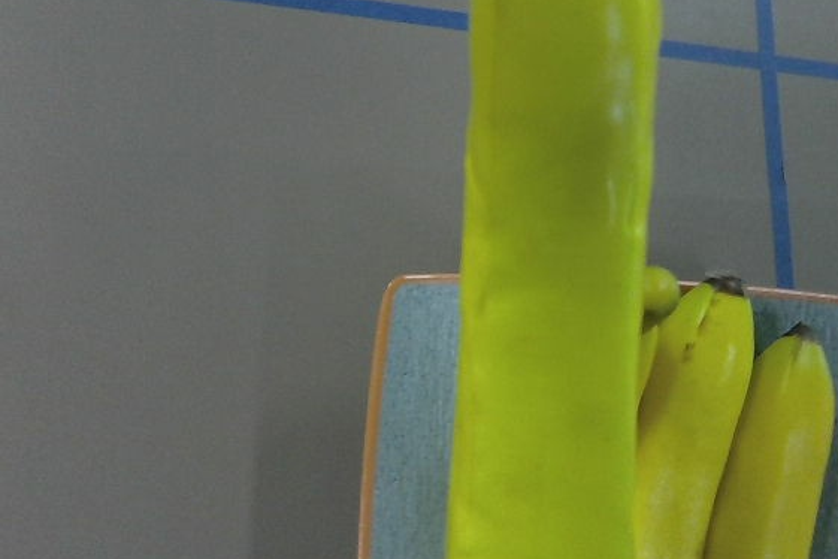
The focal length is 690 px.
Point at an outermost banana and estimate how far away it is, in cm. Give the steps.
Location: (768, 496)
Endpoints: (731, 452), (825, 470)
Span in the image = √((825 − 731)² + (470 − 452)²) = 96 px
Actual span ≈ 3.7 cm
Distance = focal length × actual span / span in the image = 690 × 3.7 / 96 = 26.6 cm
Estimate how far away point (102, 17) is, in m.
0.32
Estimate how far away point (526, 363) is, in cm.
13.2
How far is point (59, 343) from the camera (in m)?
0.29
